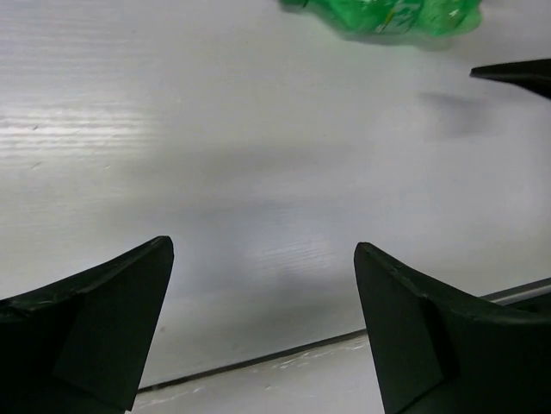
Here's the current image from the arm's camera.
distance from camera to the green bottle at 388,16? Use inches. ~9.5 in
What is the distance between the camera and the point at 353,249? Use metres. ~0.307 m
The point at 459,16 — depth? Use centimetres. ~24.9 cm
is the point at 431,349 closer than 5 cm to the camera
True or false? false
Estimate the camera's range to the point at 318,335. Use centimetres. ~30.8 cm
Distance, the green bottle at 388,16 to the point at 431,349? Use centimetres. ~24.1 cm
